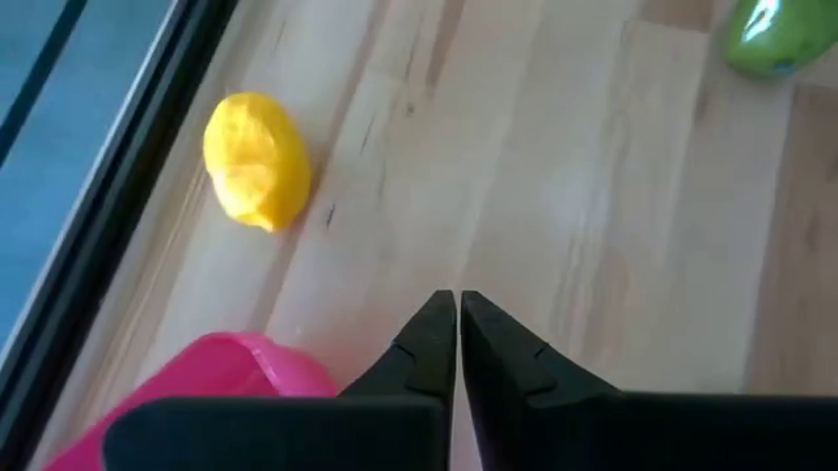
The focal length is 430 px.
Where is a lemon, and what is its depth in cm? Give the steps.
Location: (254, 145)
Edge pixels: (234, 94), (279, 228)
Apparent size = sqrt((279 - 234)^2 + (228 - 94)^2) = 141 px
Physical size: about 6.8 cm
Depth = focal length * physical size / apparent size = 430 * 6.8 / 141 = 20.7 cm
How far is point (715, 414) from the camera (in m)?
0.035
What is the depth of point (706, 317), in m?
0.196
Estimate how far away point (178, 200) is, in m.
0.239
